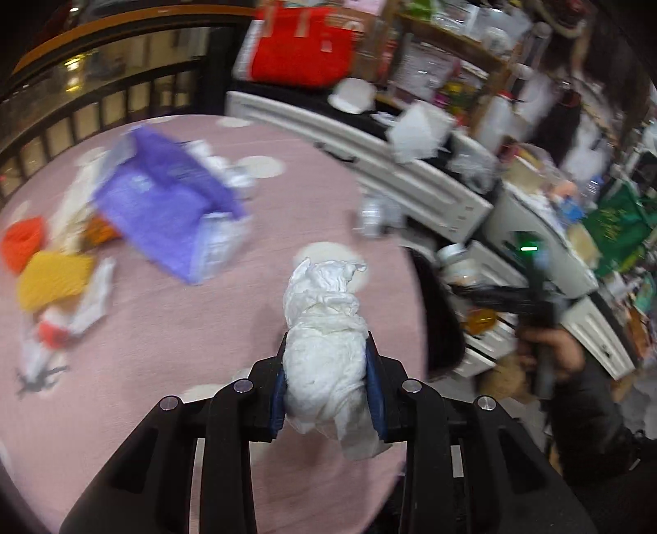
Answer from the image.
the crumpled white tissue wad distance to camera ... 10.7 cm
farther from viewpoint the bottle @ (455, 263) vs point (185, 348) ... the bottle @ (455, 263)
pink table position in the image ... (205, 349)
